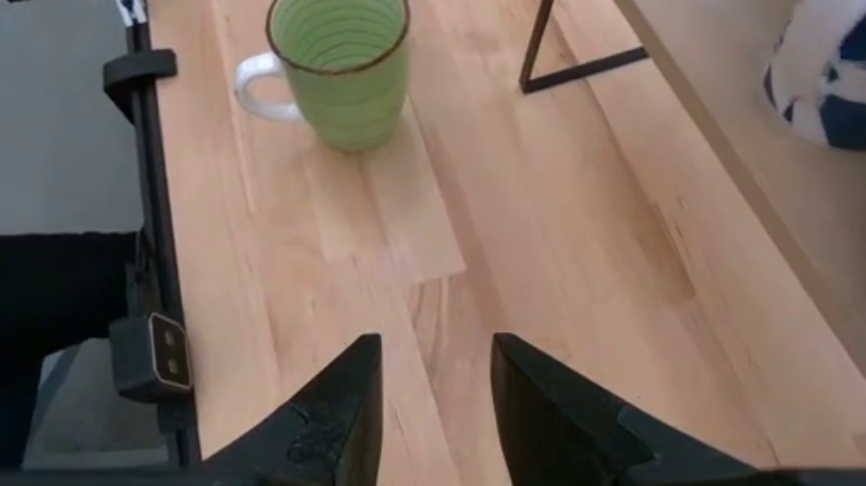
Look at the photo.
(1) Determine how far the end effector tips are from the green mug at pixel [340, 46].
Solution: 0.323 m
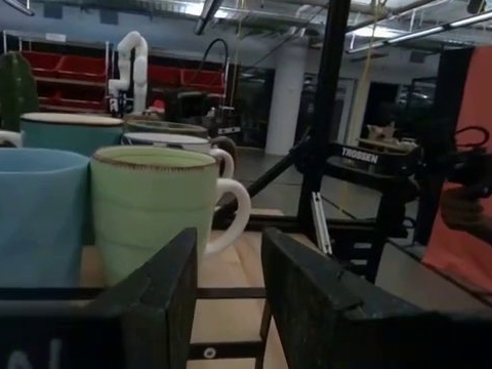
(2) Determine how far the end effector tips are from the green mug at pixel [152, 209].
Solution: 0.101 m
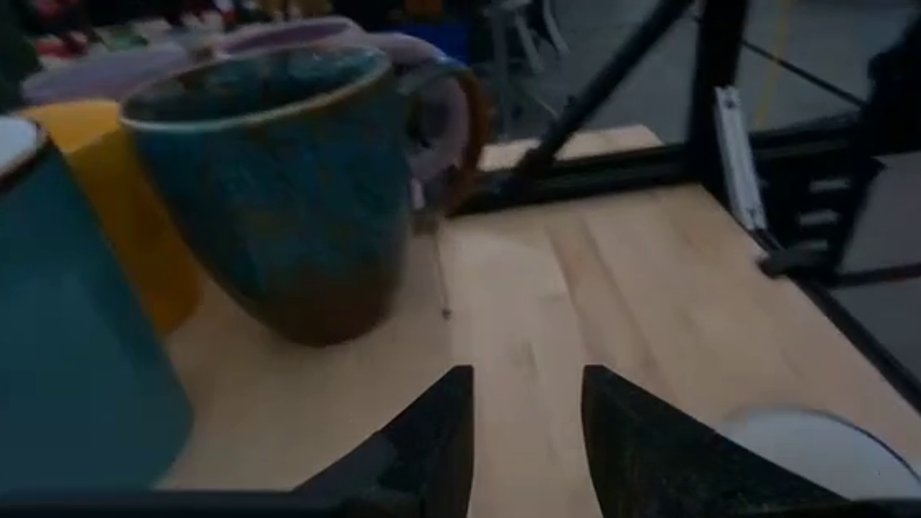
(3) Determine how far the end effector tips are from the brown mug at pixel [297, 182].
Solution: 0.127 m
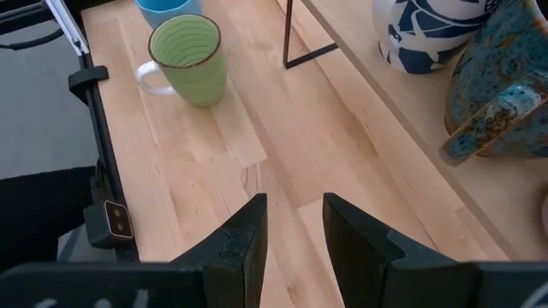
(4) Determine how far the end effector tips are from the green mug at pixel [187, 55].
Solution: 0.339 m
